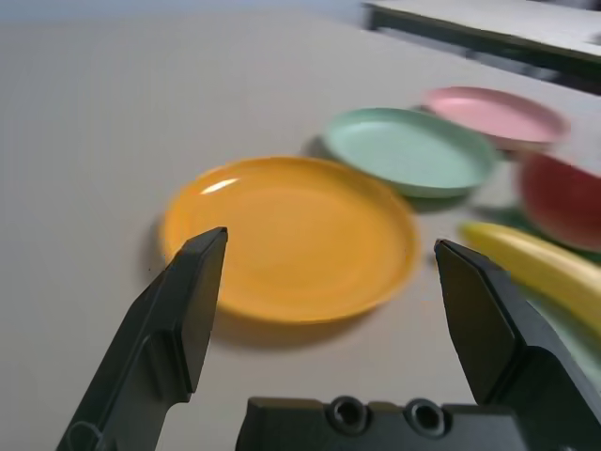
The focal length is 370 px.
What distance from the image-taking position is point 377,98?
0.558 m

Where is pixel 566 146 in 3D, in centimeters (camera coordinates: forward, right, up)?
(48.6, 35.3, 10.8)

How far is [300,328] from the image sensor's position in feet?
0.793

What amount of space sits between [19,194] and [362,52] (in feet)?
2.124

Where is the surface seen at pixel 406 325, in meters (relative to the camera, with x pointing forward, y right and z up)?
(0.249, 0.071, -0.066)

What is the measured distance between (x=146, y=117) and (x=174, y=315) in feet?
1.396

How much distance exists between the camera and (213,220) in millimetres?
307

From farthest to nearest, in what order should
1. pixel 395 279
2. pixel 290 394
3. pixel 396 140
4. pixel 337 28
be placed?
1. pixel 337 28
2. pixel 396 140
3. pixel 395 279
4. pixel 290 394

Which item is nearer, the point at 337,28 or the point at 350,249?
the point at 350,249

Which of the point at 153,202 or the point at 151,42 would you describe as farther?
the point at 151,42

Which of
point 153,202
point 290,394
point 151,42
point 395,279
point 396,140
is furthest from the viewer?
point 151,42

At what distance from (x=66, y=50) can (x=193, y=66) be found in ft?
0.713

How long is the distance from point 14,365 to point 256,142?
29.7 centimetres

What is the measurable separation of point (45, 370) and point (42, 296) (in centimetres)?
5.7

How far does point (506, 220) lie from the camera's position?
345 mm

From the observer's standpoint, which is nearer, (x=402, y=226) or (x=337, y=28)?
(x=402, y=226)

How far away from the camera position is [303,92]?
21.61 inches

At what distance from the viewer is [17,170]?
34.6 cm

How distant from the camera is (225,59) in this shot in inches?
25.29

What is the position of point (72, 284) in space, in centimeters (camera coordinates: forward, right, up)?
(25.3, -15.7, -3.9)

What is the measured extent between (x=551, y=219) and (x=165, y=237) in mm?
317

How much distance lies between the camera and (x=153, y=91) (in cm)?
51.0

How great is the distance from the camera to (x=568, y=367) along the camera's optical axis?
0.239 feet
